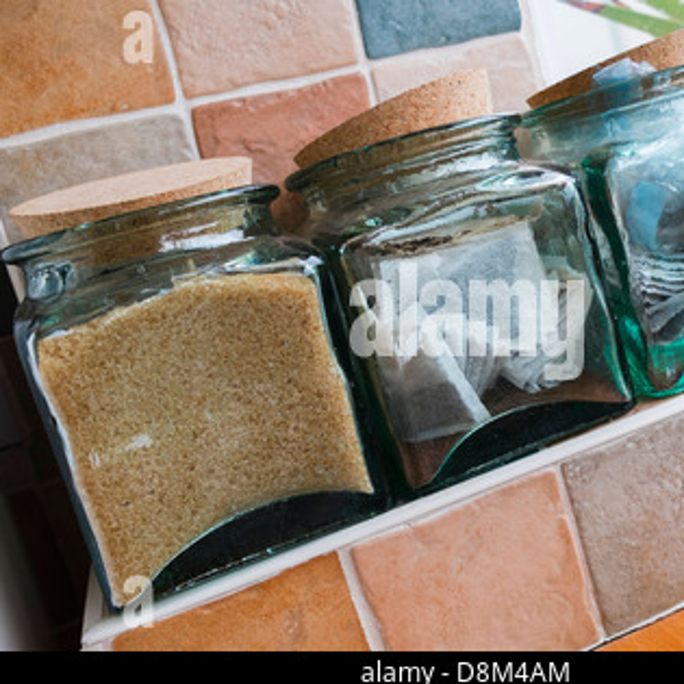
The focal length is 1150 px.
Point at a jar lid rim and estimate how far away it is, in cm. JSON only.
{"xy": [148, 211], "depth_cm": 40.7}
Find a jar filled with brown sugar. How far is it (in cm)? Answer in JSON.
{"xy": [187, 374], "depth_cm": 40.1}
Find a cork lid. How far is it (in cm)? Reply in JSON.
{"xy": [129, 194], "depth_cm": 41.5}
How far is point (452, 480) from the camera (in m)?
0.442
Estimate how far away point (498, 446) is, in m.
0.446
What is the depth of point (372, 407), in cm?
43.8
